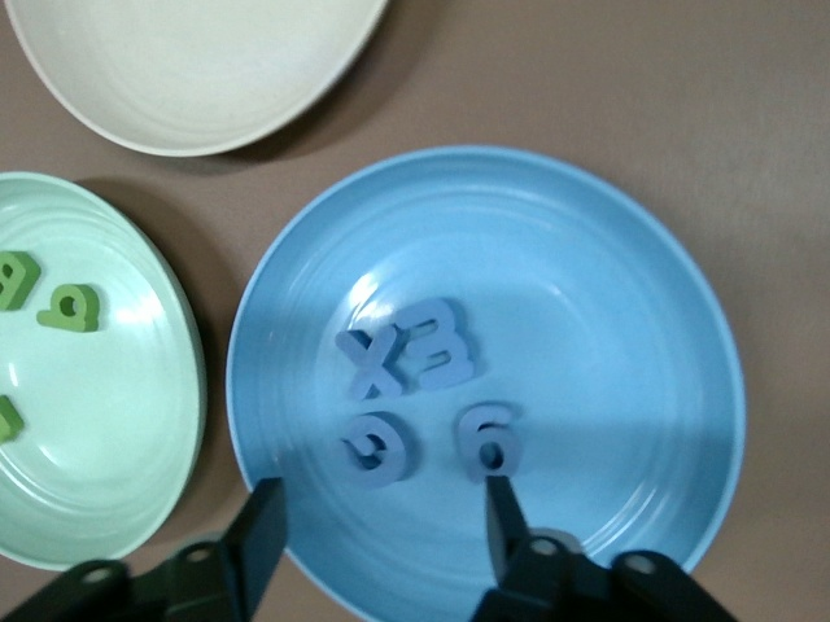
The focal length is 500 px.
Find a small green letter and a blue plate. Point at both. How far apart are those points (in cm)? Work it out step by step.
Small green letter: pixel (75, 305), depth ≈ 26.3 cm
Blue plate: pixel (592, 331), depth ≈ 19.4 cm
Offset in the image plane ≈ 24.8 cm
Depth offset = 26.3 − 19.4 = 6.9 cm
Distance = √(offset in the image plane² + depth offset²) = √(24.8² + 6.9²) = 25.7 cm
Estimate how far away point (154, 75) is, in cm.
23.8
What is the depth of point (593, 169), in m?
0.19
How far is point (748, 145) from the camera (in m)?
0.18
